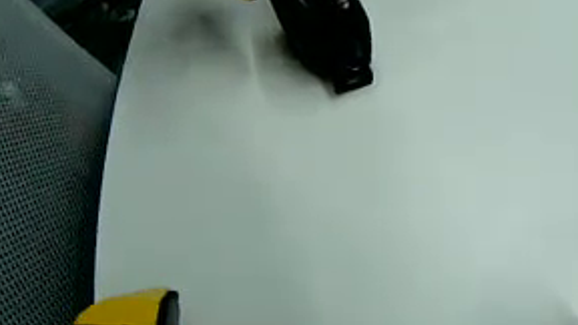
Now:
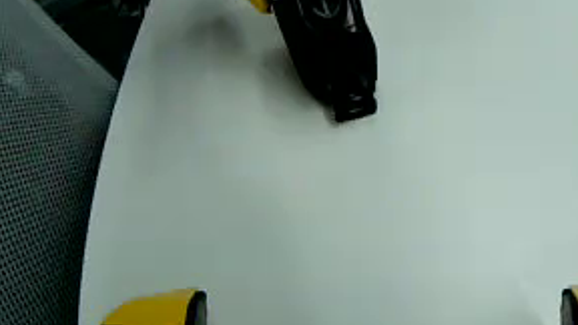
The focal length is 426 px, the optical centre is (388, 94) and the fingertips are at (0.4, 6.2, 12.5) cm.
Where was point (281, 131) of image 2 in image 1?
[280, 108]
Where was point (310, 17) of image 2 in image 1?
out of view
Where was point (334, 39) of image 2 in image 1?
[328, 14]
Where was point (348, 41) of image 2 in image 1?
[342, 16]
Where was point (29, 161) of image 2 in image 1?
[35, 160]
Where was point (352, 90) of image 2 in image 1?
[348, 62]
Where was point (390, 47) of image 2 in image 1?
[384, 24]
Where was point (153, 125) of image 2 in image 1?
[155, 115]
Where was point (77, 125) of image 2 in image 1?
[79, 122]
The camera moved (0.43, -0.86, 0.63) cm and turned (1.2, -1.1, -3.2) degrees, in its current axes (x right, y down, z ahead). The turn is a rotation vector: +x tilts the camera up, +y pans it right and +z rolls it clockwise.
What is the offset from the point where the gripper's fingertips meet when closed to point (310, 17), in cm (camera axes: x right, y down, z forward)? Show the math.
Match in image 1: out of view, so can't triangulate
Depth by eye ~ 21.4 cm
Right of the camera ~ -4.0 cm
Down from the camera ~ -4.0 cm
Offset = (right, down, depth) - fingertips = (-4.0, -4.0, 21.4) - (0.4, 6.2, 12.5) = (-4.4, -10.2, 8.9) cm
Would closing now pinch that exact spot? no
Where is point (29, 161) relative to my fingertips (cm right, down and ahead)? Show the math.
Match in image 1: (35, 160)
Lens distortion: too large to triangulate
Depth by eye ~ 18.8 cm
Right of the camera ~ -21.9 cm
Down from the camera ~ 4.1 cm
Offset = (right, down, depth) - fingertips = (-21.9, 4.1, 18.8) - (0.4, 6.2, 12.5) = (-22.3, -2.1, 6.3) cm
Would closing now pinch that exact spot? no
